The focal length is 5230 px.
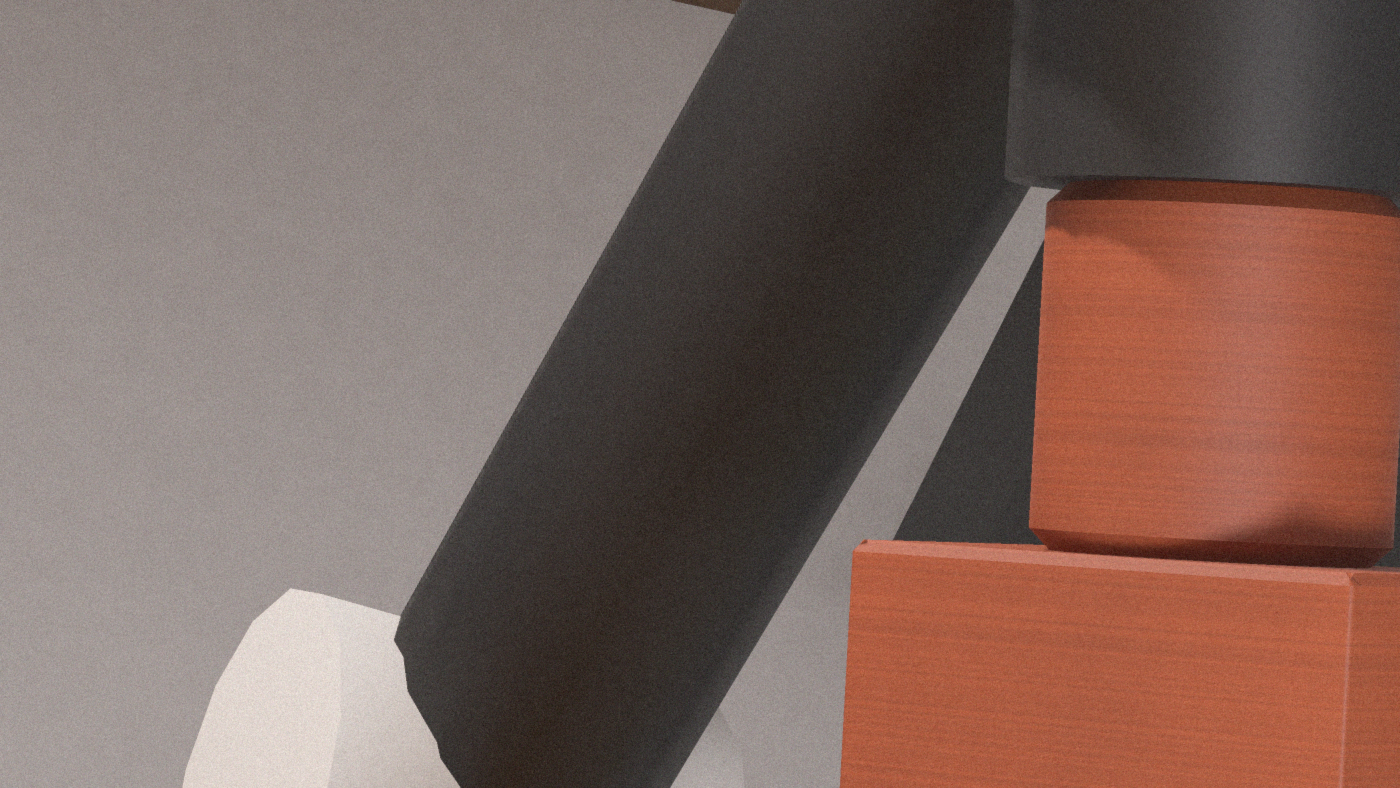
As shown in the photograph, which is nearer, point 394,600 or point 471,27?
point 394,600

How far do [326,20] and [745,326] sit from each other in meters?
3.277

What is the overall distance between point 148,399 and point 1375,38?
2674 millimetres

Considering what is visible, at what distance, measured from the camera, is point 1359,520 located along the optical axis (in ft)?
2.365

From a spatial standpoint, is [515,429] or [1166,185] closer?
[1166,185]

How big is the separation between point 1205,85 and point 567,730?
0.323 m

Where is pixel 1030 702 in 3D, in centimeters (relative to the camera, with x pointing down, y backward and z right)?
(4.3, -72.0, 4.6)

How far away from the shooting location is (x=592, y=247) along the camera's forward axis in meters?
3.988

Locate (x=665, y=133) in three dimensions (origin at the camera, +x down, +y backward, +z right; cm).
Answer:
(-21.5, -432.4, -2.9)

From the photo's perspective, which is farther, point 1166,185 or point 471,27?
point 471,27

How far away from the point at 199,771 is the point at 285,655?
0.135ft

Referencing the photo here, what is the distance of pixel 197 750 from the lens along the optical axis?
106.6cm

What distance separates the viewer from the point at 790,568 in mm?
996

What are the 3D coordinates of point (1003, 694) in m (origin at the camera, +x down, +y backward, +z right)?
(0.042, -0.723, 0.042)

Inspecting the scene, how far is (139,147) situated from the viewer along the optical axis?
12.321 feet

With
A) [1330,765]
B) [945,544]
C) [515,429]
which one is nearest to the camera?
[1330,765]

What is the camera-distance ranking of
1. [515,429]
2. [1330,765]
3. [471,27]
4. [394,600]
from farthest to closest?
[471,27] → [394,600] → [515,429] → [1330,765]

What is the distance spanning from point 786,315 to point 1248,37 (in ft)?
0.828

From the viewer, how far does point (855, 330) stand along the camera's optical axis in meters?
0.954

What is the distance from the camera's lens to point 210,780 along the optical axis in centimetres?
105.4

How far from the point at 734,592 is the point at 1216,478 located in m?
0.283

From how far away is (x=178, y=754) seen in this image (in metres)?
2.914

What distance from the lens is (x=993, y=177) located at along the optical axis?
3.097 ft
